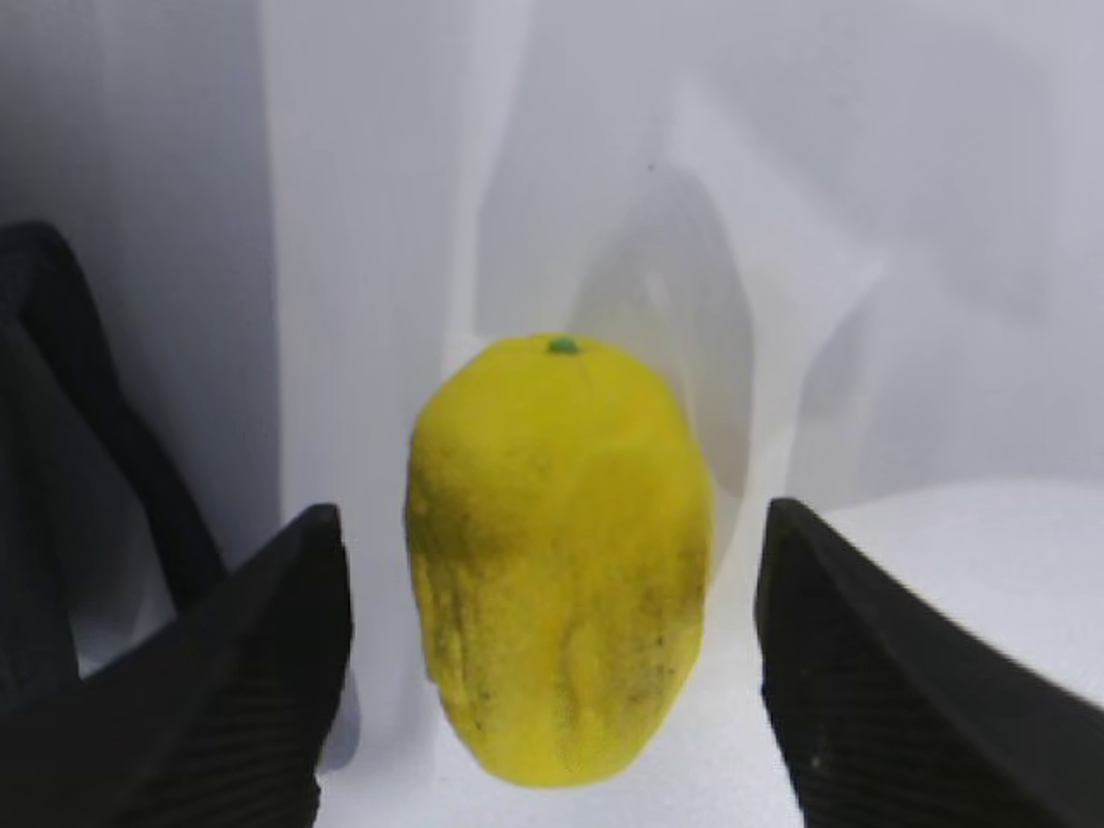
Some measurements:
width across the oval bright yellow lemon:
46 mm
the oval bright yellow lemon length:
67 mm
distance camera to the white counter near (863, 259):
123 mm
